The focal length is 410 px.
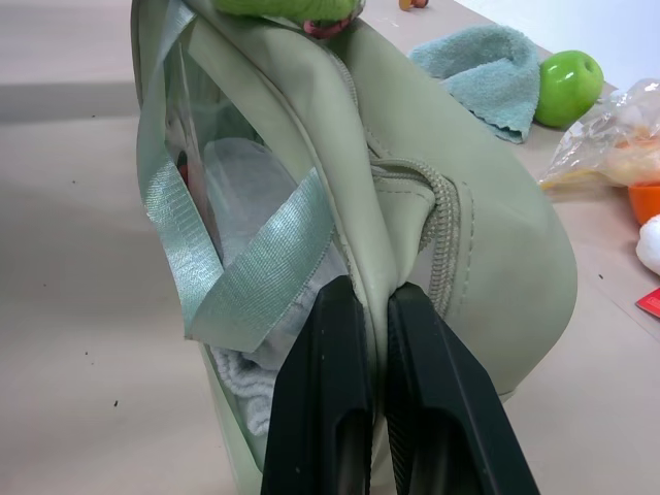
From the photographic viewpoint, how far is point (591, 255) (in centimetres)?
31.0

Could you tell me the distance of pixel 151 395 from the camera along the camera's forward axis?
194 millimetres

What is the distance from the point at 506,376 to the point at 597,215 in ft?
0.957

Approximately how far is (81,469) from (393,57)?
20.5 cm

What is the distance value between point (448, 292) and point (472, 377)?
0.113ft

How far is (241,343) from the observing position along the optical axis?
0.123 m

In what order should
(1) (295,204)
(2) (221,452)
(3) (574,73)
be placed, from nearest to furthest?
(1) (295,204)
(2) (221,452)
(3) (574,73)

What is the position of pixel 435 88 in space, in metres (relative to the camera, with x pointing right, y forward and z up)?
(0.038, 0.141, 0.055)

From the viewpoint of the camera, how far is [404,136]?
4.85 inches

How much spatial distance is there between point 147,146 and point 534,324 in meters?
0.175

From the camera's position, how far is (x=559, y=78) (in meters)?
0.416

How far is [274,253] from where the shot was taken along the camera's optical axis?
104 mm

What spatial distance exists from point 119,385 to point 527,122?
1.378ft

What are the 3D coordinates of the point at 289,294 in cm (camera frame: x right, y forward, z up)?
(-0.9, 10.7, -1.2)

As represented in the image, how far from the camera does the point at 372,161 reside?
114mm

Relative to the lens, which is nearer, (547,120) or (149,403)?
(149,403)

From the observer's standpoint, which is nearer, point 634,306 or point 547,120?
point 634,306

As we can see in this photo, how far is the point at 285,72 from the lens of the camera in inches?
4.63

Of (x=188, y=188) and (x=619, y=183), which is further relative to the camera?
(x=619, y=183)

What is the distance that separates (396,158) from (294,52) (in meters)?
0.043

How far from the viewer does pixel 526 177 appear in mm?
121

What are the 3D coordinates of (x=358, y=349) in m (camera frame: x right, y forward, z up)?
(0.005, 0.068, -0.017)

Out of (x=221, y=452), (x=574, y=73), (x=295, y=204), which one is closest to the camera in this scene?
(x=295, y=204)
